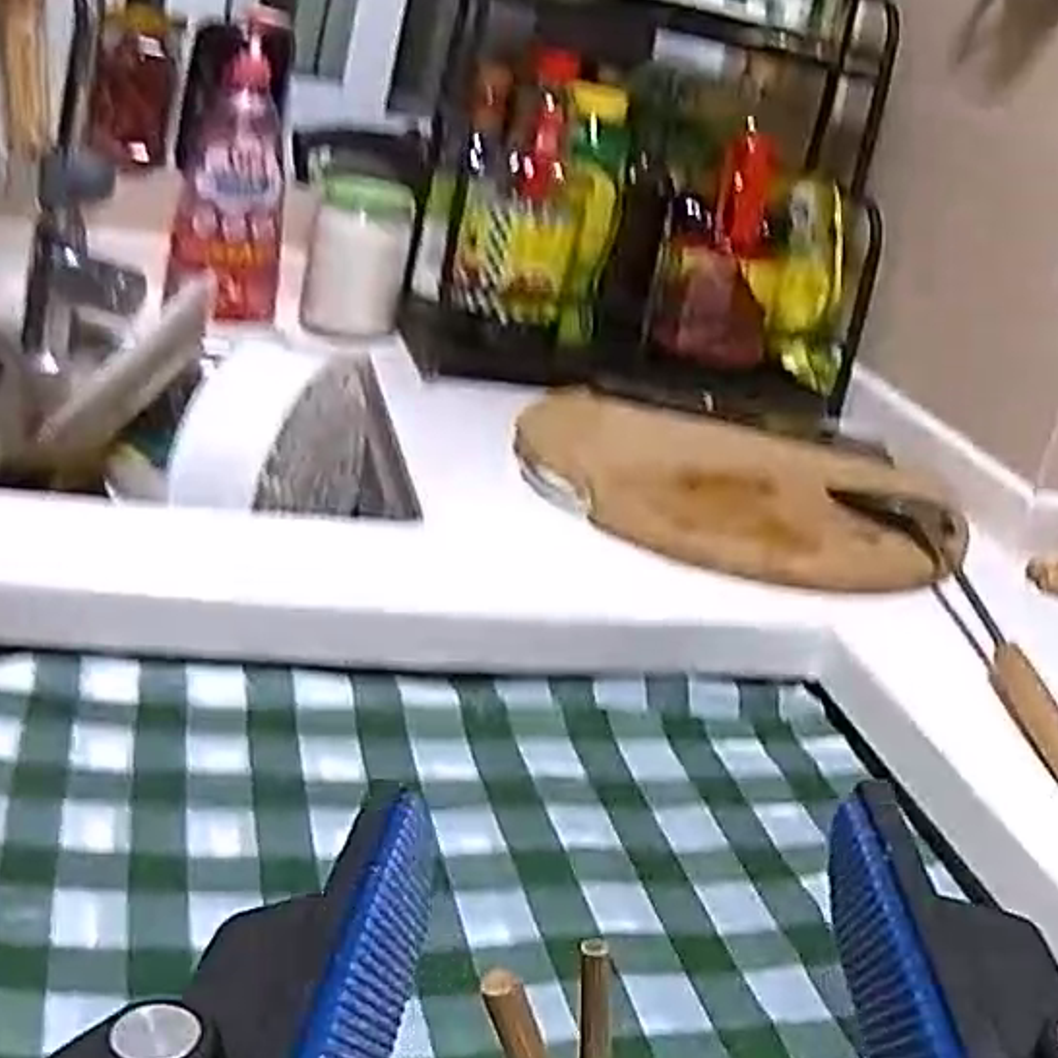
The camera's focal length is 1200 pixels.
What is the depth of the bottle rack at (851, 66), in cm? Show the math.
Physical size ≈ 41.8 cm
Edge pixels: (428, 134), (873, 199)
Size in the image = √((873 − 428)² + (199 − 134)²) = 450 px
Distance = focal length × physical size ÷ size in the image = 1200 × 41.8 ÷ 450 = 111.5 cm
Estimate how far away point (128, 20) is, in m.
0.971
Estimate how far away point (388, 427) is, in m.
0.898
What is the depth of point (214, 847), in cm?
48.5
